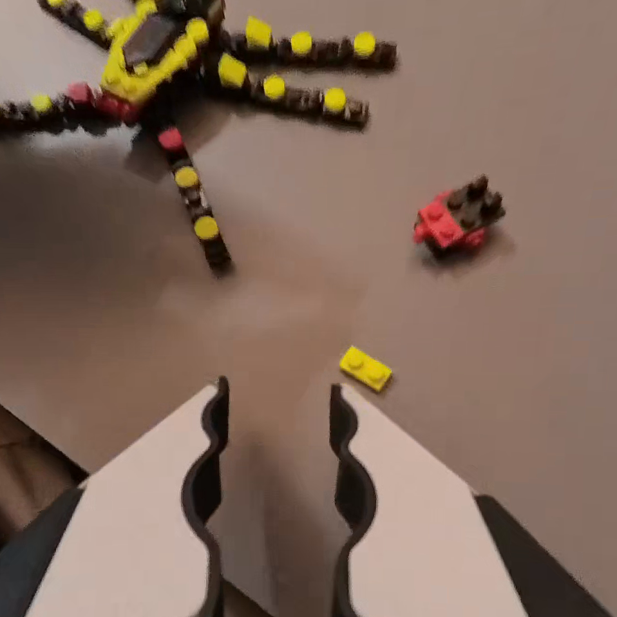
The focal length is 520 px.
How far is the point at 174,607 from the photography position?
6.3cm

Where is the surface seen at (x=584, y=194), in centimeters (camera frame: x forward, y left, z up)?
(19.8, -9.4, 3.5)

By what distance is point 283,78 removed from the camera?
0.233 meters

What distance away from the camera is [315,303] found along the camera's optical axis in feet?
0.617

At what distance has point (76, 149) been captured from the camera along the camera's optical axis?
0.744ft

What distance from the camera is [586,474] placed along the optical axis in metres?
0.155

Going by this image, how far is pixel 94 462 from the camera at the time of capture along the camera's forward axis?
0.550 feet

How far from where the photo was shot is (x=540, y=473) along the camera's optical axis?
15.6cm

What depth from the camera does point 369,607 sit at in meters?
0.065

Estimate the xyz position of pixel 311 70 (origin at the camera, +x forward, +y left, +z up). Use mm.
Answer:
(233, 0, 88)

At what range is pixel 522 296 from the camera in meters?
0.183

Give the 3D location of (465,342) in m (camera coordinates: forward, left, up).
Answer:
(0.177, -0.052, -0.014)
